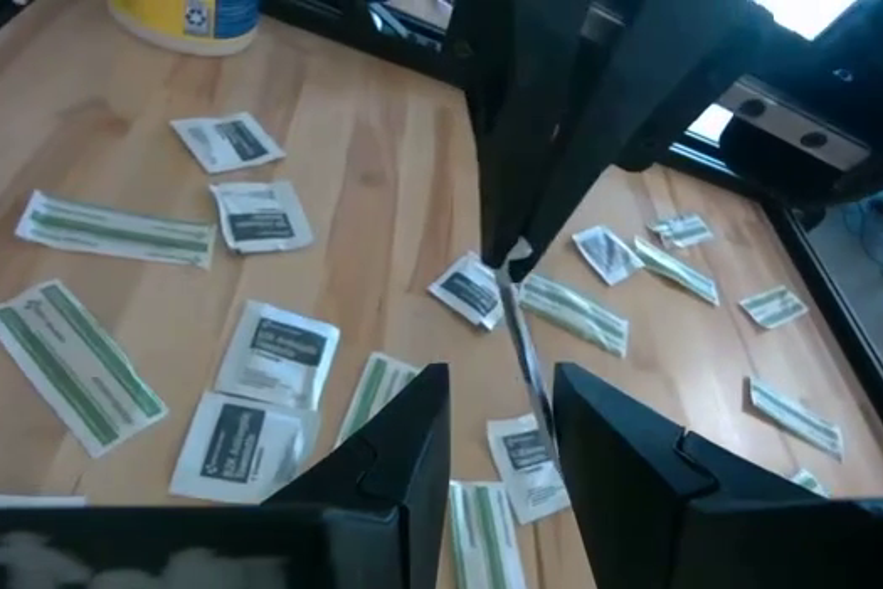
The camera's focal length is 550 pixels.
Operator: What distance is the green strip located at (111,359) from the robot's fingertips, in mm? A rough figure will do.
Robot: ~225 mm
Operator: how far is the thin white packet located at (283,345) in front of gripper along the direction its pointing
I need it in mm. A rough figure will do.
Robot: ~168 mm
Operator: Looking at the image, is the thin white packet located at (283,345) situated on the gripper's left or right?
Robot: left
